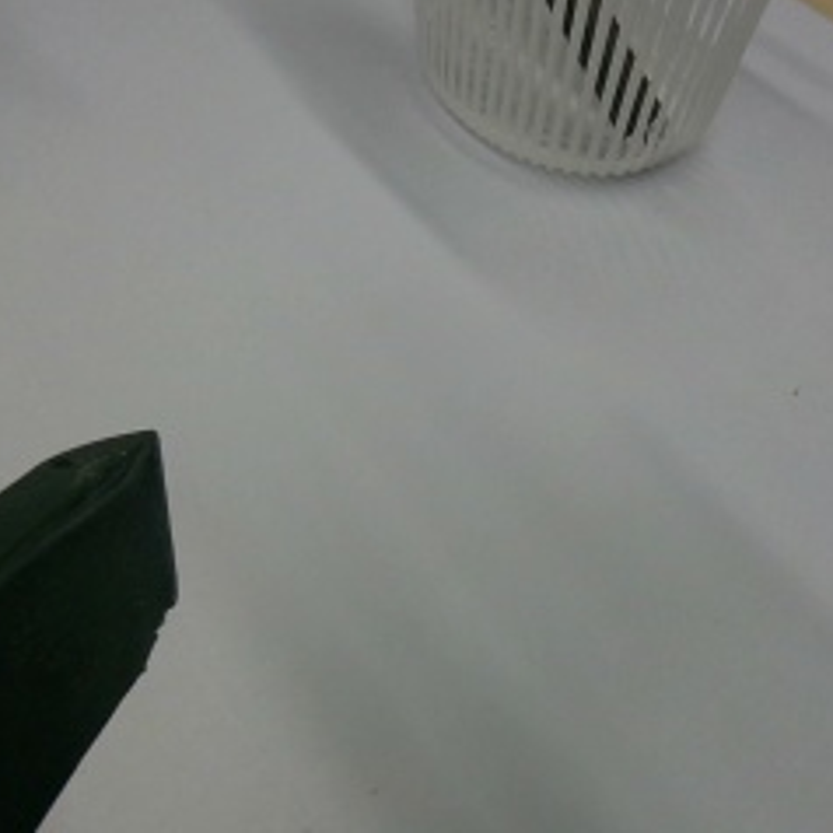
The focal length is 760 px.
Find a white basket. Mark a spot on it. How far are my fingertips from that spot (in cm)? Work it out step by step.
Where the fingertips would meet: pixel (534, 456), depth ≈ 11.2 cm
White basket: pixel (582, 75), depth ≈ 25.0 cm
Ahead = object depth - fingertip depth = 25.0 - 11.2 = 13.8 cm
Right of the fingertips ≈ 2.7 cm
Down from the fingertips ≈ -11.7 cm
Distance = sqrt(ahead^2 + right^2 + down^2) = sqrt(13.8^2 + 2.7^2 + (-11.7)^2) = 18.3 cm
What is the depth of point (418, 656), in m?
0.196
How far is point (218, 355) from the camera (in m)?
0.240
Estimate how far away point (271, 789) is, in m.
0.178
